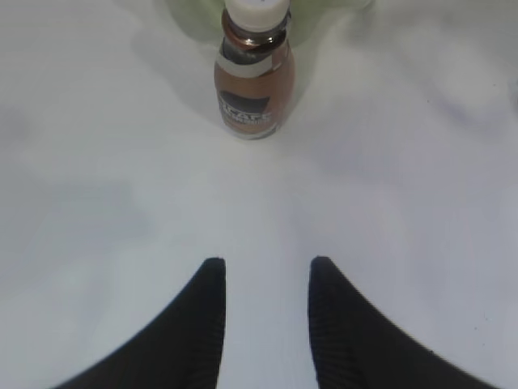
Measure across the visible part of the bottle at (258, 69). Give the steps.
Actual size ≈ 5.3 cm
Edge pixels: (214, 69), (294, 69)
Size in pixels = 294 - 214 = 80 px
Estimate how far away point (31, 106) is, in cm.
35.2
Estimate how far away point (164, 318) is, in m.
0.084
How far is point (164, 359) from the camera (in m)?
0.070
